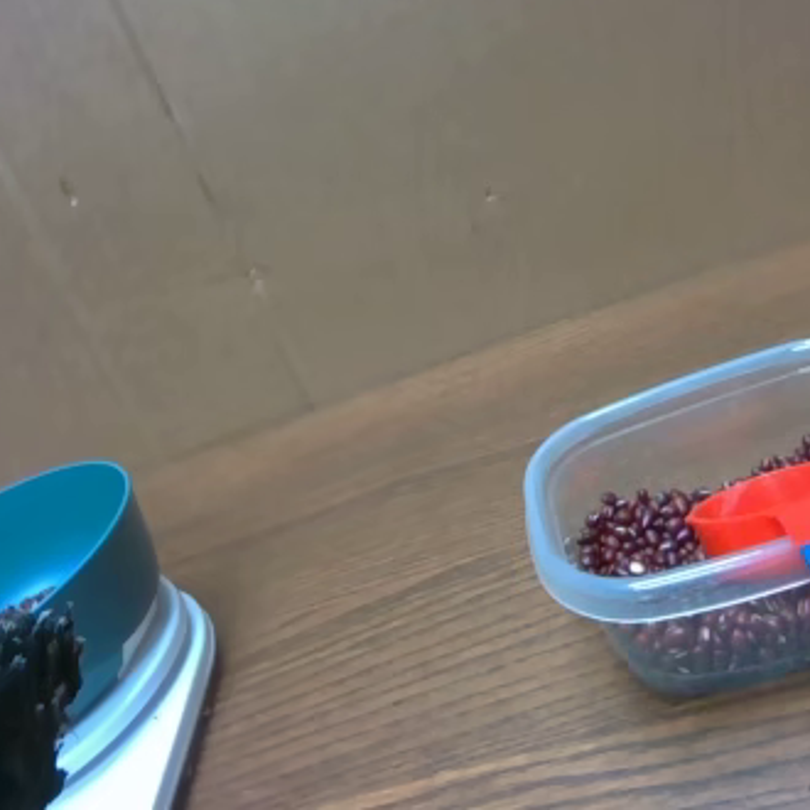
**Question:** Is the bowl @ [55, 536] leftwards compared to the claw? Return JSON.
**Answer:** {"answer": true}

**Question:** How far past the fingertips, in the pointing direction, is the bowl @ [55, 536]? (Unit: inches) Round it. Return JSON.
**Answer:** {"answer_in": 11}

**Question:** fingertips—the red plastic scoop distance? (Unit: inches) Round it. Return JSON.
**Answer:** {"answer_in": 8}

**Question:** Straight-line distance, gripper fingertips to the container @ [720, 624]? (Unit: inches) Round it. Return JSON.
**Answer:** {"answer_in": 7}

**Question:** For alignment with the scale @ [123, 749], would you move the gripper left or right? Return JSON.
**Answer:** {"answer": "left"}

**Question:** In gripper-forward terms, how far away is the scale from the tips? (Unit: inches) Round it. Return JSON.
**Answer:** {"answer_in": 7}

